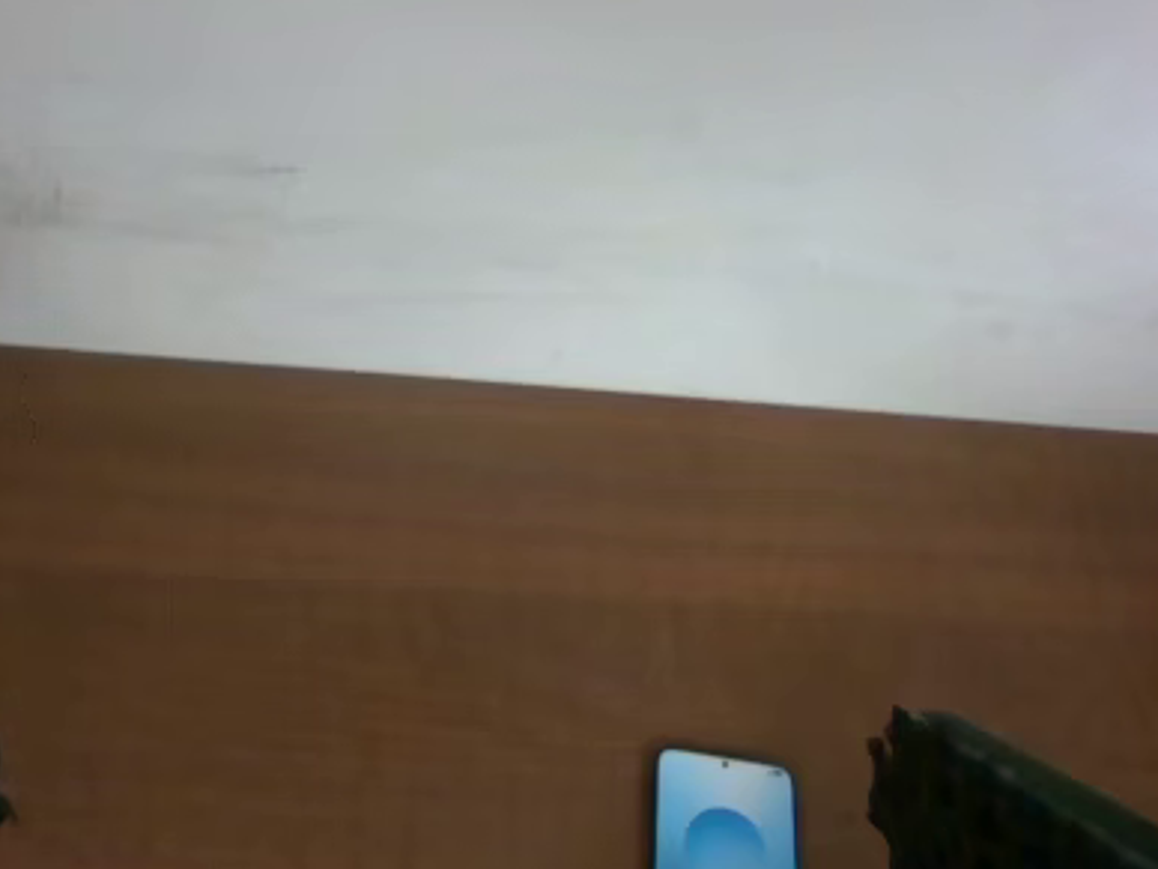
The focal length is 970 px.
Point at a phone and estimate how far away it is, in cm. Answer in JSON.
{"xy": [726, 798], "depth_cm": 51.1}
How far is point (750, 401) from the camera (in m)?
0.67
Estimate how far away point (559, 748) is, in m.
0.53
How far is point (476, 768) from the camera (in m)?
0.51
